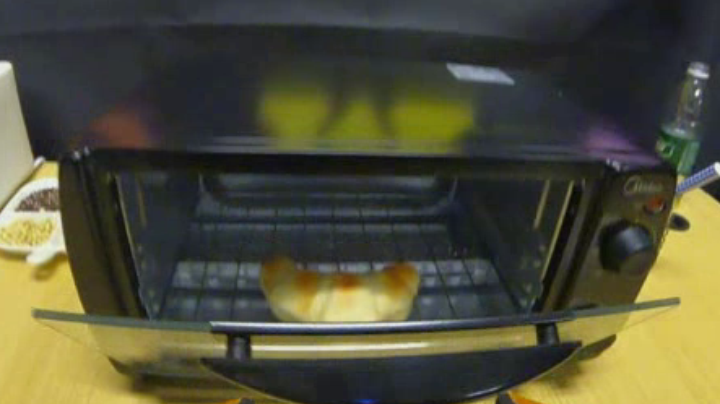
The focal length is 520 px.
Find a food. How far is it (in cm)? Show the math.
Position in the image: (325, 297)
Endpoints: (263, 288), (415, 296)
Size in the image = √((415 - 263)² + (296 - 288)²) = 152 px
Actual size ≈ 8.9 cm
Depth = focal length × actual size / size in the image = 520 × 8.9 / 152 = 30.4 cm
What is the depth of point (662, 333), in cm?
37.4
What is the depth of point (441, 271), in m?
0.37
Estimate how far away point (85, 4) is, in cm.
56.0
